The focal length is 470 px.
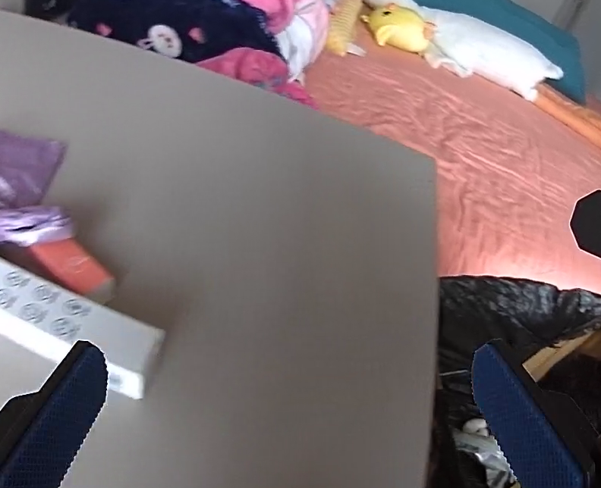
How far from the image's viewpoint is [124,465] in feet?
0.581

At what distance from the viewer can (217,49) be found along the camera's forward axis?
513 millimetres

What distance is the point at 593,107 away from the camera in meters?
1.740

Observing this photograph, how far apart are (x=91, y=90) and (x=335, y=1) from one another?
1130mm

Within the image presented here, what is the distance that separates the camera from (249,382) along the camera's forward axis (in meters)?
0.224

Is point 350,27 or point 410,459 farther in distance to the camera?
point 350,27

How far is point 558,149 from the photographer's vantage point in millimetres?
1274

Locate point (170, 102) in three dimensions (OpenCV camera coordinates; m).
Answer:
(-0.105, -0.114, 0.356)

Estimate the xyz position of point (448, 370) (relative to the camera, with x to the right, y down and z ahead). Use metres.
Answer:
(0.184, 0.159, 0.552)

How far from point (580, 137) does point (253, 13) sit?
1.382 metres

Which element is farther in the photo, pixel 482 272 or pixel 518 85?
pixel 518 85

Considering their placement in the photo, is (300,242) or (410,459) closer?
(410,459)

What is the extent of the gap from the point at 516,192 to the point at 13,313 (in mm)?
1060

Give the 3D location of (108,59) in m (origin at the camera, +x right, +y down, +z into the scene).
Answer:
(-0.173, -0.165, 0.373)

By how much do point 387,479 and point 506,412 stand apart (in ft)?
0.464

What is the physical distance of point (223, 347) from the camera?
23.3 centimetres

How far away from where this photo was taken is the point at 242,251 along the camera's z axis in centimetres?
27.8

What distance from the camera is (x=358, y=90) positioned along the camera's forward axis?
1.077 m

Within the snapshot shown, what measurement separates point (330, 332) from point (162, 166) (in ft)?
0.515

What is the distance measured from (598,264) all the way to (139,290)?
41.30 inches

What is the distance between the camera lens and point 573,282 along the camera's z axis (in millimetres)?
866

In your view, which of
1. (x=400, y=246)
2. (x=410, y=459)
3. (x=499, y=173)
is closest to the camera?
(x=410, y=459)

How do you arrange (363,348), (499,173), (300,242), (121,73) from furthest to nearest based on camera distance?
(499,173)
(121,73)
(300,242)
(363,348)
